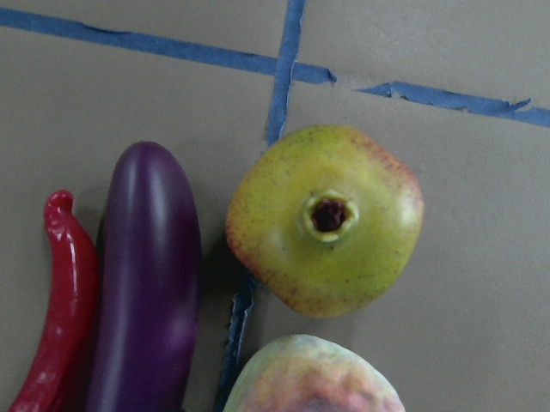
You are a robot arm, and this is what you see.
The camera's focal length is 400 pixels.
* **depth reading for the spot at (207, 176):** 205mm.
* **depth reading for the spot at (285, 372):** 146mm.
* **depth reading for the spot at (256, 258):** 142mm.
* **depth reading for the spot at (71, 122):** 204mm.
* **depth reading for the spot at (124, 126):** 205mm.
* **depth reading for the spot at (106, 18):** 211mm.
